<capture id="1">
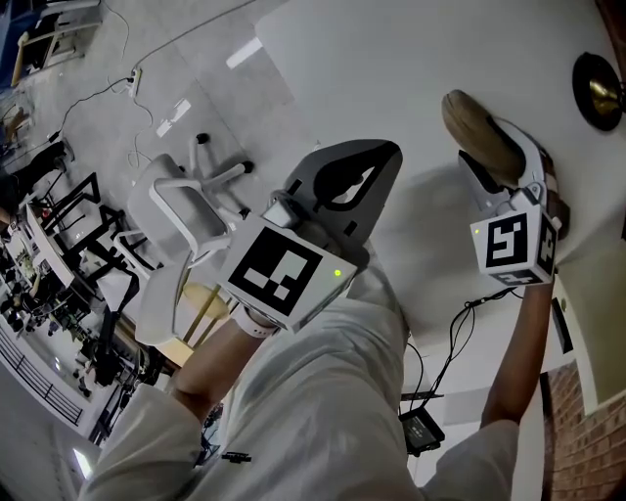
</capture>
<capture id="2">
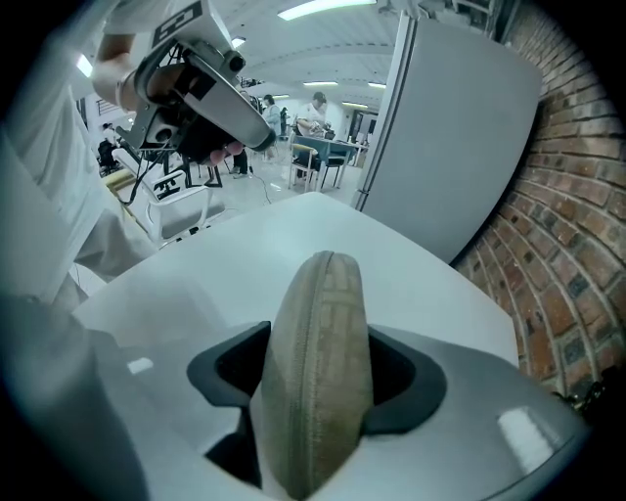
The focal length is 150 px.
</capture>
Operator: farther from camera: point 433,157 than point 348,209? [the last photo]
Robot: yes
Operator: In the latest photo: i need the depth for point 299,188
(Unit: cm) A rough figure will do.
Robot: The depth of point 299,188 is 235 centimetres.
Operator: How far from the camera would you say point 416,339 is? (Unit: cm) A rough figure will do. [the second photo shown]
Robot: The camera's distance to point 416,339 comes out to 14 centimetres.
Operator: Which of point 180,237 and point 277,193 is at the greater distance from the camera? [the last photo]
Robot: For point 180,237 versus point 277,193, the deeper object is point 277,193.
